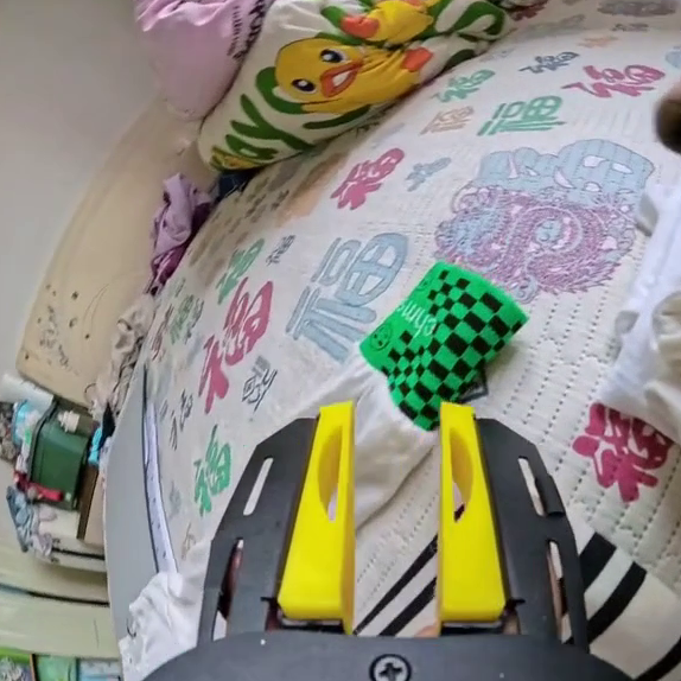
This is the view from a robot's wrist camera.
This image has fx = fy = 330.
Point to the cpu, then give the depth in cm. No cpu in view, so I can't say.
What's the depth of the black-striped garment at (656,656) in this frame? In cm, please. 5.0 centimetres
